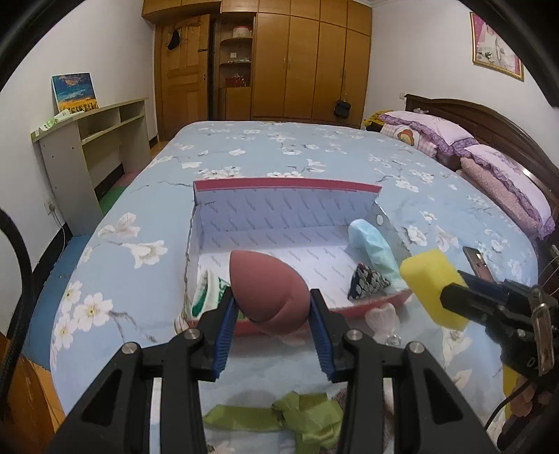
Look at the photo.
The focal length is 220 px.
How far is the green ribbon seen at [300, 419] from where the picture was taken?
12.4 centimetres
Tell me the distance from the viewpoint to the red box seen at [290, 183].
27.8 centimetres
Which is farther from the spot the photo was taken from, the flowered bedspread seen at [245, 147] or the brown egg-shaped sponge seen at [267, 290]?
The flowered bedspread
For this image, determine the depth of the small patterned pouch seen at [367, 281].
23.3 centimetres
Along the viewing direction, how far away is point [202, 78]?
221.6 centimetres
